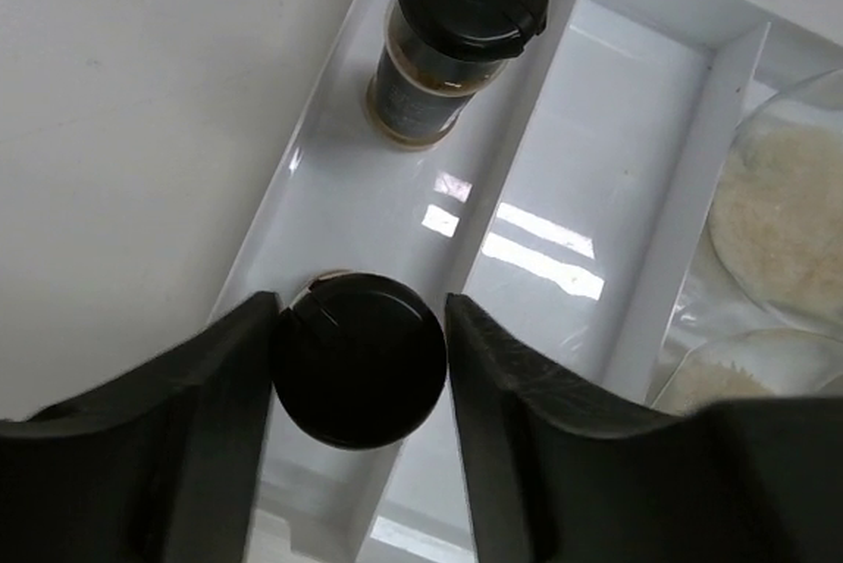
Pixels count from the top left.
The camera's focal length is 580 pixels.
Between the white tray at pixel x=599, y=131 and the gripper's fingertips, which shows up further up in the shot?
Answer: the white tray at pixel x=599, y=131
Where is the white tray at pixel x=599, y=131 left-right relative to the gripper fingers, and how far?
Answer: 4.1in to the right
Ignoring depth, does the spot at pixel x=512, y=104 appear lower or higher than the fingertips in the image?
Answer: higher
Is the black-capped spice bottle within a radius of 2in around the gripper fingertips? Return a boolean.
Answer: true
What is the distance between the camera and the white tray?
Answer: approximately 10.2in
